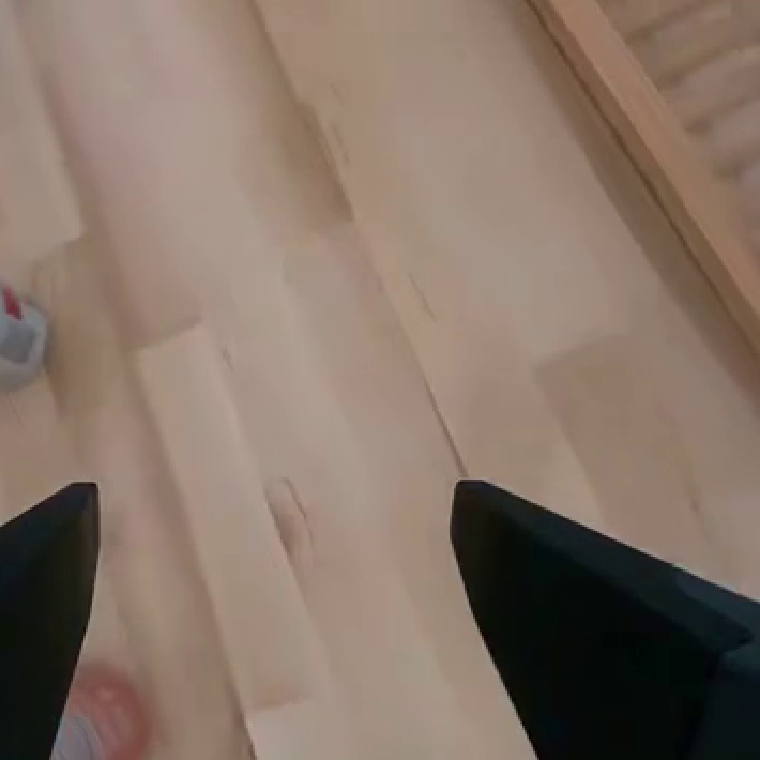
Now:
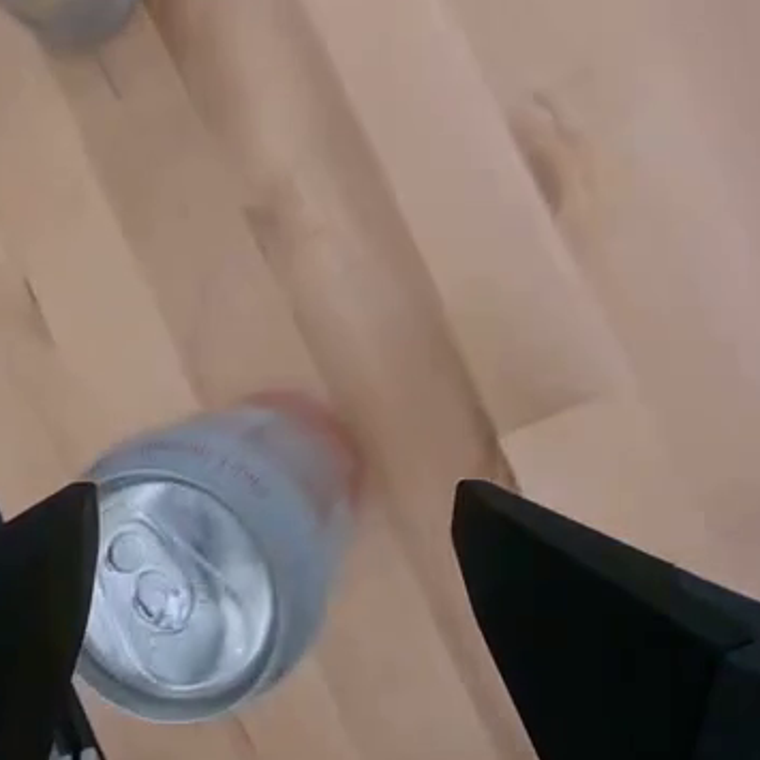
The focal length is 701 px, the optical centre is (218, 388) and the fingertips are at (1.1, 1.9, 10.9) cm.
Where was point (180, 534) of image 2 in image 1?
out of view
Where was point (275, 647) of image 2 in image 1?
out of view
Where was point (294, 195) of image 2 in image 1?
[130, 522]
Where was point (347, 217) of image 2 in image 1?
[162, 543]
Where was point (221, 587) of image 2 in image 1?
out of view
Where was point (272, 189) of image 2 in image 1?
[116, 516]
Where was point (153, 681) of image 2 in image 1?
out of view
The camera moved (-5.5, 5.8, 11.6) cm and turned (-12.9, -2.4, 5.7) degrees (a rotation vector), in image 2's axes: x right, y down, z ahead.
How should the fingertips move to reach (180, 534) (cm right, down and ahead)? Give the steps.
Same point in image 1: out of view, so can't triangulate
Depth ≈ 14.7 cm
Right of the camera = (x − centre x) × depth / focal length = (180 − 218) × 14.7 / 701 = -0.8 cm
Down from the camera = (y − centre y) × depth / focal length = (534 − 388) × 14.7 / 701 = 3.1 cm
From the fingertips = (right, down, depth) − fingertips = (-0.8, 3.1, 14.7) − (1.1, 1.9, 10.9) = (-1.9, 1.2, 3.8) cm
Between the fingers? no
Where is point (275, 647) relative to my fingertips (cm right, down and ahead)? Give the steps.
Same point in image 1: out of view, so can't triangulate
Depth ≈ 14.9 cm
Right of the camera = (x − centre x) × depth / focal length = (275 − 218) × 14.9 / 701 = 1.2 cm
Down from the camera = (y − centre y) × depth / focal length = (647 − 388) × 14.9 / 701 = 5.5 cm
From the fingertips = (right, down, depth) − fingertips = (1.2, 5.5, 14.9) − (1.1, 1.9, 10.9) = (0.1, 3.6, 4.0) cm
Between the fingers? no
